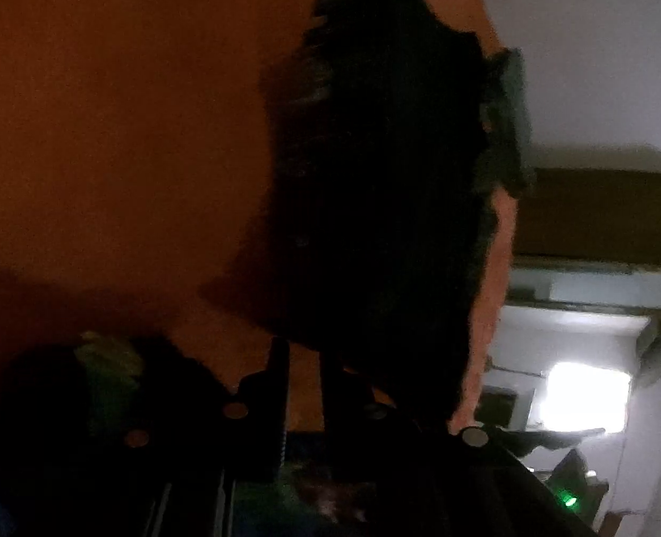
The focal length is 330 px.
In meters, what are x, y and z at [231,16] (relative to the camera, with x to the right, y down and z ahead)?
(-0.049, -0.133, 0.129)

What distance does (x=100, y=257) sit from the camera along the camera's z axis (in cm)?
10.6

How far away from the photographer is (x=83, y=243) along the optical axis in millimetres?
99

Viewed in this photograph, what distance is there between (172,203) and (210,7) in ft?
0.344

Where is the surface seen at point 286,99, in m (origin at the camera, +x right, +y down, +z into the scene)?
(-0.024, -0.097, 0.168)

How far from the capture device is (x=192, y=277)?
14.2 centimetres

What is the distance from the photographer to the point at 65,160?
8.7cm

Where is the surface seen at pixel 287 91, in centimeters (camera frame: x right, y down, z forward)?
(-2.3, -10.2, 16.8)

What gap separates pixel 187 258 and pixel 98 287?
44 millimetres

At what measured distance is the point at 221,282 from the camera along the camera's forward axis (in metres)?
0.155

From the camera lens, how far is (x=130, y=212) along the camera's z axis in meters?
0.113

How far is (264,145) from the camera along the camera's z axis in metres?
0.162

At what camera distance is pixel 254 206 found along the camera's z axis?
0.164 m

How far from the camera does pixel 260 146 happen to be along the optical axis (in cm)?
16.0

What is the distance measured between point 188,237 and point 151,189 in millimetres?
28
